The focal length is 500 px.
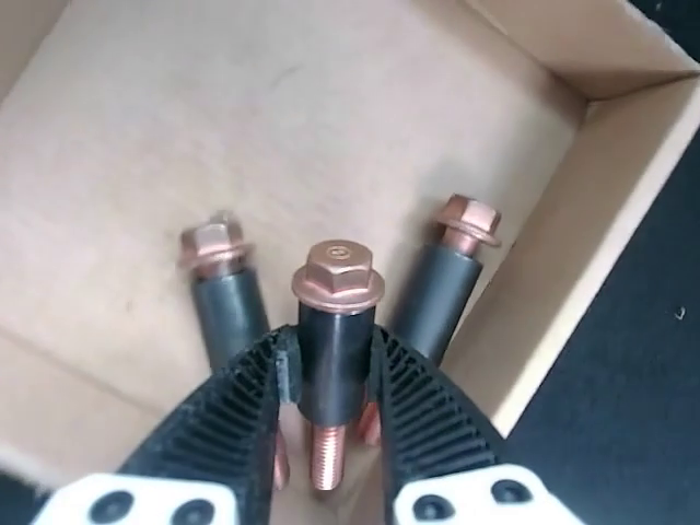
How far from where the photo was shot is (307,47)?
0.486 ft

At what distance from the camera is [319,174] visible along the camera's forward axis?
0.506 ft

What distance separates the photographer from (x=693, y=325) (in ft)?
0.593

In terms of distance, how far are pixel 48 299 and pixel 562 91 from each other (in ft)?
0.564

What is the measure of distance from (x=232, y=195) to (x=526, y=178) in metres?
0.094

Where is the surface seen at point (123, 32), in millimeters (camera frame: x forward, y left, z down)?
(143, 63, -64)

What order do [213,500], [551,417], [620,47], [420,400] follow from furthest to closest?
1. [551,417]
2. [620,47]
3. [420,400]
4. [213,500]

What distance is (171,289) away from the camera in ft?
0.497

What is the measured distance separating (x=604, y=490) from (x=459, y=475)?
0.456ft

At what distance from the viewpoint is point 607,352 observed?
0.178 meters

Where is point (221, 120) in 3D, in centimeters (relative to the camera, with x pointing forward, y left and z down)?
(14.9, 3.7, -4.0)

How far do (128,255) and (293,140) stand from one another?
0.060 m

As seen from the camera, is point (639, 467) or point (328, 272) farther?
point (639, 467)

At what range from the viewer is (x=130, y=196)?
0.484ft

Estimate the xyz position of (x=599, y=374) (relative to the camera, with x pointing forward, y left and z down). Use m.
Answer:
(0.178, -0.091, 0.043)

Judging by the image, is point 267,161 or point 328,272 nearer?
point 328,272

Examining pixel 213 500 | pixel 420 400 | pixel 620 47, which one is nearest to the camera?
pixel 213 500

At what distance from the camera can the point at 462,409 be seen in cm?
9.6

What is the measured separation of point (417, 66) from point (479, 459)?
11.5 cm

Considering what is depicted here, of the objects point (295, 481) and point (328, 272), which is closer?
point (328, 272)

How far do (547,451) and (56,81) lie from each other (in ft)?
0.652

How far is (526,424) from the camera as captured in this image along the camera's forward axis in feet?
0.580

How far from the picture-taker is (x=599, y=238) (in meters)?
0.131
